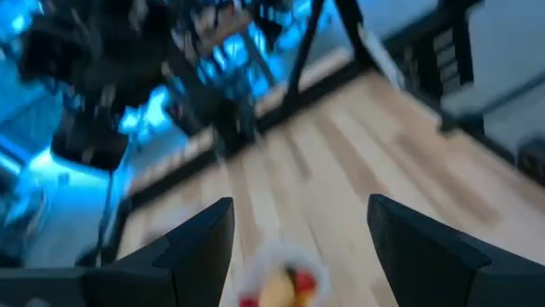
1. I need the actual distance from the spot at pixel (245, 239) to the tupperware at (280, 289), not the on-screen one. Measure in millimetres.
174 millimetres.
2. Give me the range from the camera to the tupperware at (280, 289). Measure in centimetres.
36.7 centimetres.
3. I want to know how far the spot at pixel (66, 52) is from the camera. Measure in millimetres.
278 millimetres.
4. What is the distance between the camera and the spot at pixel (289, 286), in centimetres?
37.2 centimetres.
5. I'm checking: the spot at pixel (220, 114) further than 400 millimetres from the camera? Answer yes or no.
Yes.
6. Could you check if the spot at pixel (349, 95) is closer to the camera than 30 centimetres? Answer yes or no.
No.
